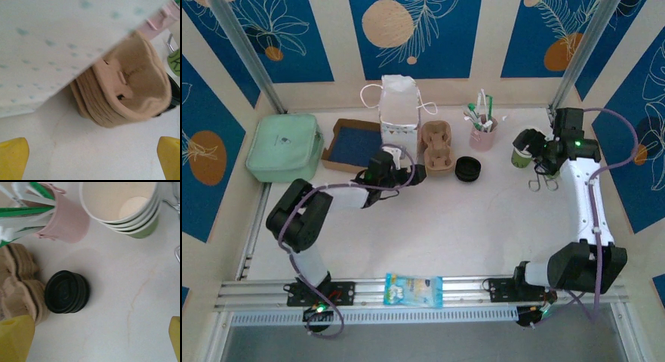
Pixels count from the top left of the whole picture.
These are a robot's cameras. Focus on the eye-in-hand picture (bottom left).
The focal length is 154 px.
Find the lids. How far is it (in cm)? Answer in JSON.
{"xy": [67, 291], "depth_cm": 33.0}
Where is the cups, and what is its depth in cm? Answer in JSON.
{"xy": [122, 201], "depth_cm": 26.0}
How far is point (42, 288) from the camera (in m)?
0.35
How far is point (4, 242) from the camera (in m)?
0.22
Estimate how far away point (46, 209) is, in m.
0.31
